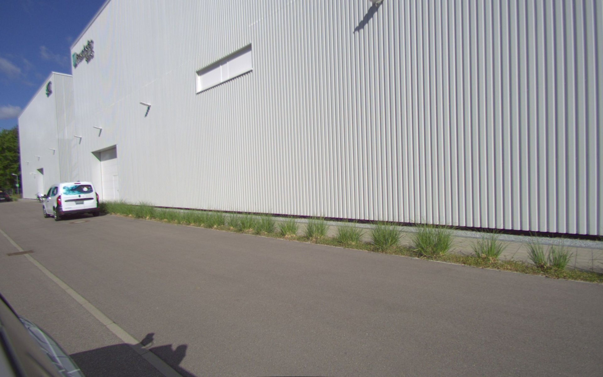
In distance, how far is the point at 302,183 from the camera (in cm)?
1060

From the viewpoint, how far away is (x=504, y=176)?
674 centimetres

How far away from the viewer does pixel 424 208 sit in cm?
783

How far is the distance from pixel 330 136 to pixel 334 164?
85 cm

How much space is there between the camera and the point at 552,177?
6.16 meters

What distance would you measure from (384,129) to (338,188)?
2.19 meters

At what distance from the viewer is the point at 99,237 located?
10.1 meters

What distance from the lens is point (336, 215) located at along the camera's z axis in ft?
31.6

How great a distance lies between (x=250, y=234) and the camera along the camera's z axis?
8.80 metres

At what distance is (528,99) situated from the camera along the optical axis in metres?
6.31

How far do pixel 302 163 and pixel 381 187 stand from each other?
9.76ft

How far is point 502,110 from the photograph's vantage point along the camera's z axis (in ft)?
21.8

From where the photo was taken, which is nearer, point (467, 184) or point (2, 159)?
point (467, 184)

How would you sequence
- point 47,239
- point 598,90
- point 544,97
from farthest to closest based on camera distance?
point 47,239
point 544,97
point 598,90

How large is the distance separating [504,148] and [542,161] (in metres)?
0.73

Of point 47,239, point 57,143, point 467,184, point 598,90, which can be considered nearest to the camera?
point 598,90

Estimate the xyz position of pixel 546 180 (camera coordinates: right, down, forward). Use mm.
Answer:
(4931, -140, 6194)

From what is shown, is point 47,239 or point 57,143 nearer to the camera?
point 47,239

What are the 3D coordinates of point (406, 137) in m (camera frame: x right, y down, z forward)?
(2.81, -1.26, 8.06)

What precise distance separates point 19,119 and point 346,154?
231 ft

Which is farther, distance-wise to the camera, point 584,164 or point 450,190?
point 450,190

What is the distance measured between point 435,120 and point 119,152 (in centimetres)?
2176

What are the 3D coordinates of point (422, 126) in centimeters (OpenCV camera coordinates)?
(312, -148, 778)
